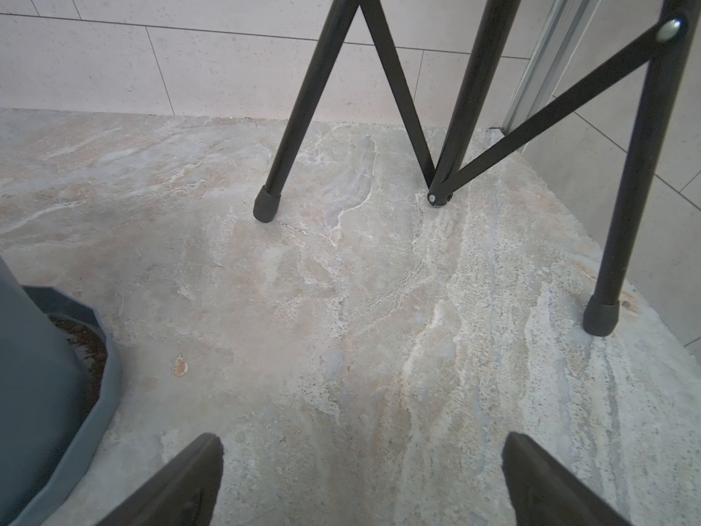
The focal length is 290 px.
### How much is the distance from the surface at (310, 292) to the surface at (249, 121)? Give it in centimetres.
27.1 centimetres

### What's the distance to the surface at (310, 292) from the camera position? Give it in centimetres.
21.3 centimetres

### What depth would a depth sensor at the camera report for the surface at (249, 121)? Give it in centimetres.
38.4 centimetres

### Give me the depth of the surface at (627, 487). Give it in centimetres.
14.2 centimetres

### The surface at (191, 112): more than 22 centimetres from the lens or not? (yes/no)
yes

